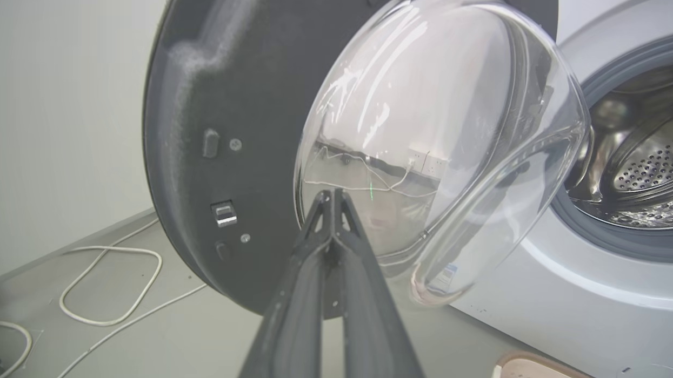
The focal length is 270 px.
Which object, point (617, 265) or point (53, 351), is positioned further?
point (53, 351)

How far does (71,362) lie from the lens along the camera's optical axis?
50.6cm

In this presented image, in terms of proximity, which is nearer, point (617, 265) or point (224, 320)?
point (617, 265)

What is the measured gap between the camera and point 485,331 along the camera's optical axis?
0.63m

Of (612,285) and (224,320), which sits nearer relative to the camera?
(612,285)

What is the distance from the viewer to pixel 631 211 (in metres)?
0.64

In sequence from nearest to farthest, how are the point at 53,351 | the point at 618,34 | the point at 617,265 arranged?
the point at 618,34 → the point at 617,265 → the point at 53,351

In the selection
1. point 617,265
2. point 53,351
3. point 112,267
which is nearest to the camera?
point 617,265

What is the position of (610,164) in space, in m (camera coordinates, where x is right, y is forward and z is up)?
(0.722, 0.665, 0.063)

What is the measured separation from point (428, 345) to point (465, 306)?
0.419ft

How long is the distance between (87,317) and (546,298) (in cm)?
99.3

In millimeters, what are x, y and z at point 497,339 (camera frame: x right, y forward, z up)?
(374, 611, -352)

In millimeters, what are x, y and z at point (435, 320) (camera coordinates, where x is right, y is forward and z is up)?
(241, 651, -321)

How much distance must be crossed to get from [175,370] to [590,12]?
2.979 ft

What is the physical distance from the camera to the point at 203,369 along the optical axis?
528 millimetres

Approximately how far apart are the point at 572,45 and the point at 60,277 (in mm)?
1214

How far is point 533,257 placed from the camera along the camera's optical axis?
1.625 feet

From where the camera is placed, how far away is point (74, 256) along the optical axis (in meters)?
0.75

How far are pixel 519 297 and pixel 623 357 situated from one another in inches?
8.39

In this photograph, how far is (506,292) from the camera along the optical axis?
0.56 m

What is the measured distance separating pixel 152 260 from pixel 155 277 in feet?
0.24

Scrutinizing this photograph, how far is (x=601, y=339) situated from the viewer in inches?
19.16

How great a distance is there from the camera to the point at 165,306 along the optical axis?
0.63m
